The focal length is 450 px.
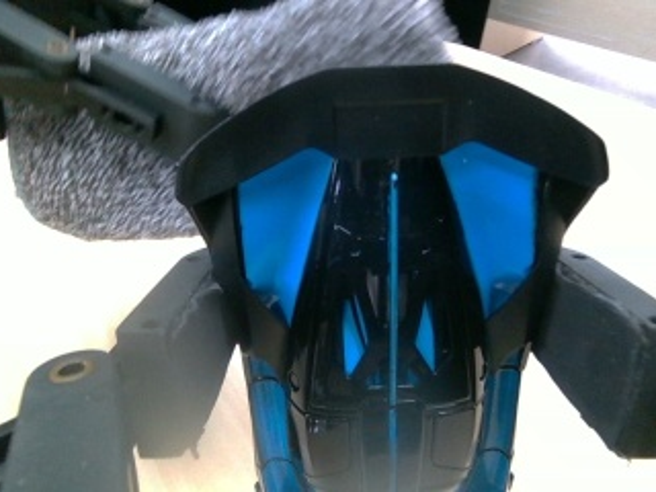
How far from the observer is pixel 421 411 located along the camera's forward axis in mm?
82

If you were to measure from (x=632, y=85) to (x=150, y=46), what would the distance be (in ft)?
5.300

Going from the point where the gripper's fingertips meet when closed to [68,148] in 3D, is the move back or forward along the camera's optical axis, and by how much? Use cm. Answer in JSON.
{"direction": "forward", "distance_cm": 2.4}

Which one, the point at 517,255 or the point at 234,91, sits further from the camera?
the point at 234,91

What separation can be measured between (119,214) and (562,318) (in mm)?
131

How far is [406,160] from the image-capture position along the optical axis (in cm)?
7.2

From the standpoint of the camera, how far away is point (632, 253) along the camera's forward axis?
26.8cm

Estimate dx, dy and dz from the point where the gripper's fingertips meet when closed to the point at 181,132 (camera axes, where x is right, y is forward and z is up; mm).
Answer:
(-53, 15, 39)

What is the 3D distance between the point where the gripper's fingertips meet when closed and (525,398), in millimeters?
146

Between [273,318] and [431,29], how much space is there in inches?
3.80

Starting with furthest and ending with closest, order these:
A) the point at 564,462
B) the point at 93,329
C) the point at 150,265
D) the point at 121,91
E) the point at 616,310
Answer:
the point at 150,265 > the point at 93,329 > the point at 564,462 > the point at 121,91 > the point at 616,310

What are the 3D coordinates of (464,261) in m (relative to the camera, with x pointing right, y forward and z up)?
(0.024, 0.077, -0.003)

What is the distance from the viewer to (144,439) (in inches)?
2.57

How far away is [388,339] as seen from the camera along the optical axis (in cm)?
8.0

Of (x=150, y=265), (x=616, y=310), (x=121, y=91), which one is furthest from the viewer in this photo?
(x=150, y=265)

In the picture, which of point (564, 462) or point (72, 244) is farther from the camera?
point (72, 244)

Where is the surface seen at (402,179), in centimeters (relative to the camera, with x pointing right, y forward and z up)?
(1.2, 7.3, 1.1)

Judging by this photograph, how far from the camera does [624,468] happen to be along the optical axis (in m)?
0.186

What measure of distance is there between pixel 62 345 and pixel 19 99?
0.188 m

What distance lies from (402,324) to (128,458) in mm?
47

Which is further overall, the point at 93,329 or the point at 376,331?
the point at 93,329

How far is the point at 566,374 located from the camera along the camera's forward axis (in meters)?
0.077

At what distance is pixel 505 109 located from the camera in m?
0.066

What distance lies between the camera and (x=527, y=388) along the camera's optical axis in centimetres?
21.4

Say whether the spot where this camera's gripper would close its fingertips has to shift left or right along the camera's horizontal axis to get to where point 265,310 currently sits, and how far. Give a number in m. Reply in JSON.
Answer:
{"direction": "left", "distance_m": 0.023}

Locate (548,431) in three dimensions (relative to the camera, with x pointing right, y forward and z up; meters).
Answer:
(0.100, 0.199, -0.085)

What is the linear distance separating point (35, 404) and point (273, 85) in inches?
3.88
